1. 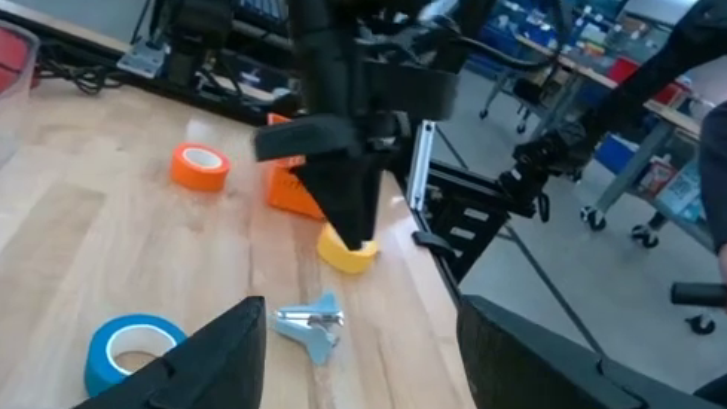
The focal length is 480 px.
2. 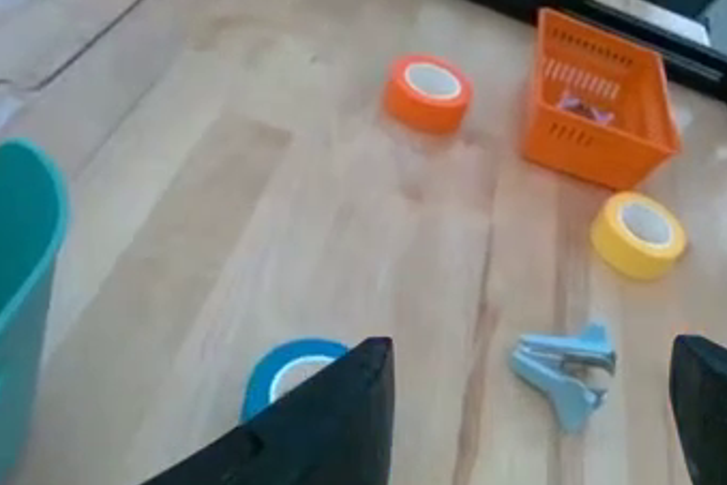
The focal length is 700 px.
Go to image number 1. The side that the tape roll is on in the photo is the left.
